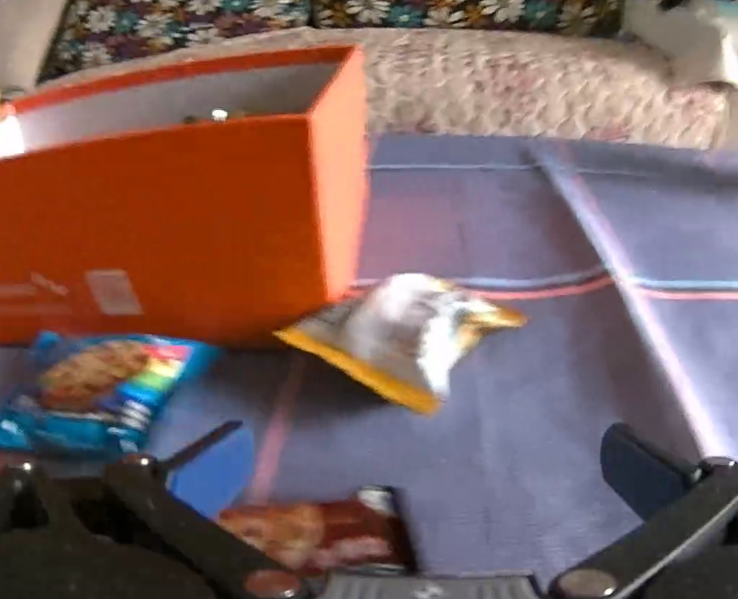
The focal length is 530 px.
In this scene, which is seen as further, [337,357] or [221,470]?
[337,357]

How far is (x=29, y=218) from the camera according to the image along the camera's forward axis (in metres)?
0.20

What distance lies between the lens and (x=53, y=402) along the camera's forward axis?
18.2 cm

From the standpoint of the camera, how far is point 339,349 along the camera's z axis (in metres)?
0.20

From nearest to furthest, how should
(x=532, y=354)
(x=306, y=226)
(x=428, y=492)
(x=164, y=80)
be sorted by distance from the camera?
(x=428, y=492) → (x=306, y=226) → (x=532, y=354) → (x=164, y=80)

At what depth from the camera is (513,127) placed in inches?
30.07

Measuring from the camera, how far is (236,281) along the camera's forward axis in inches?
8.31

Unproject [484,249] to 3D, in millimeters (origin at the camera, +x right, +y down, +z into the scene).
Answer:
(64, -28, 295)

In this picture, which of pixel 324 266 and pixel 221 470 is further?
pixel 324 266

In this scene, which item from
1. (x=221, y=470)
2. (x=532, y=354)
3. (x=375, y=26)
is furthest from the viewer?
(x=375, y=26)

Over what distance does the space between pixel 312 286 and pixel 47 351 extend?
0.13 metres

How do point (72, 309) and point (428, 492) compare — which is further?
point (72, 309)

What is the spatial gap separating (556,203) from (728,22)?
0.77m

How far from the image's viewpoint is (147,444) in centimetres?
19.1

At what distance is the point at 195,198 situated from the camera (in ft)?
0.63

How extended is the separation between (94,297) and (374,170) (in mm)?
237

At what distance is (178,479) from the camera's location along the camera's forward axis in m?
0.10

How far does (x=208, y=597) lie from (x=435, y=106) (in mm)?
788

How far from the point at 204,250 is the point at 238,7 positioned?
1214 millimetres

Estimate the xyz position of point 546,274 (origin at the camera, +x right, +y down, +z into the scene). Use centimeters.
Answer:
(9.2, -1.3, 26.9)

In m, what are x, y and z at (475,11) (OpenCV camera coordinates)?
(0.228, -0.662, 1.088)

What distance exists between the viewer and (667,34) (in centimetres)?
84.1

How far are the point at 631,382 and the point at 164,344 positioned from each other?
0.628 ft
